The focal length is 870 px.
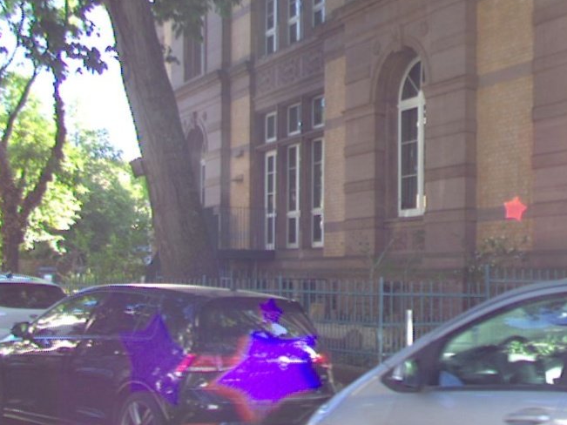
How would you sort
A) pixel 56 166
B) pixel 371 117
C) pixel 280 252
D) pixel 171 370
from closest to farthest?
pixel 171 370 < pixel 371 117 < pixel 280 252 < pixel 56 166

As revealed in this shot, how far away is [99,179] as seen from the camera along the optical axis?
67.1 m

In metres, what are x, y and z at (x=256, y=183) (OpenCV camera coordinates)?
(-0.65, -0.74, 22.95)

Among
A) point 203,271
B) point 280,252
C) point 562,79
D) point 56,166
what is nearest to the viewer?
point 562,79

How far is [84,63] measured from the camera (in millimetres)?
21359

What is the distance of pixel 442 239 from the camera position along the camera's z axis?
589 inches

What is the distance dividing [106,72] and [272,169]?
4704 millimetres

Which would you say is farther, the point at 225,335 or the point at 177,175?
the point at 177,175

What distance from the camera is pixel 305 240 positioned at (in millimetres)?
20499

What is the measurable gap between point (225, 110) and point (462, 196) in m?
10.9

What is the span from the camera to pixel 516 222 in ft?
44.8

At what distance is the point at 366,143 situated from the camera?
1739 cm

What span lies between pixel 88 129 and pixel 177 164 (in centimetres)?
5208

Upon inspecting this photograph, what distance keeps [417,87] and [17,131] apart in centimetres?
1901

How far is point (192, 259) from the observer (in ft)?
49.8

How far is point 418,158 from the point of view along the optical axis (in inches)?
679

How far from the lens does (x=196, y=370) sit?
652 cm

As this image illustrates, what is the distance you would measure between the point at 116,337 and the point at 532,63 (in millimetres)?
8803

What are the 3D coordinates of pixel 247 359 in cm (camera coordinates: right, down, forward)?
(-26, 108, 660)

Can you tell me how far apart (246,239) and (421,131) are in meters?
7.72

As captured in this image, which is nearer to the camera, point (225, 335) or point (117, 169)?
point (225, 335)

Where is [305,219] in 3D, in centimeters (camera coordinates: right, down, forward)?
(55, 16, 2056)

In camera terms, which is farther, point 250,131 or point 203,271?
point 250,131
